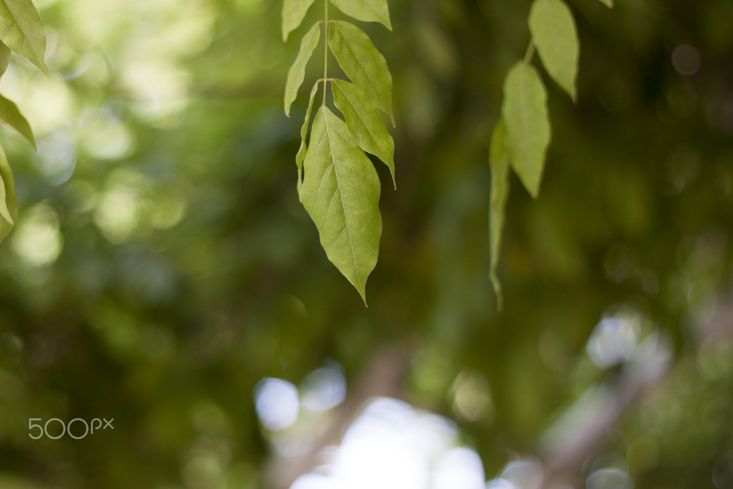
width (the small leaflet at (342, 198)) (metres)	0.024
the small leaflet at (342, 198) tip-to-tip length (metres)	0.062
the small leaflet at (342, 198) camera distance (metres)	0.216
